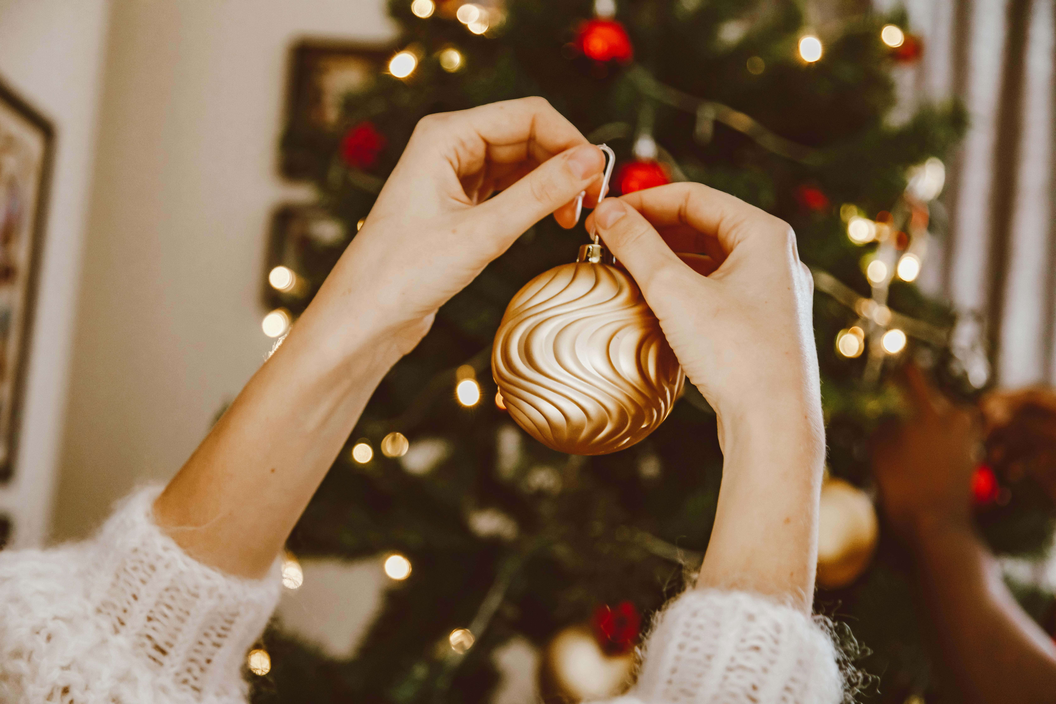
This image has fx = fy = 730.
The gold ornament on tree located at <584, 356> is approximately 7.3 centimetres in width.
The gold ornament on tree located at <584, 356> has a depth from the camera of 29.4 centimetres.
The longest measurement of the gold ornament on tree located at <584, 356> is around 12.5 centimetres.
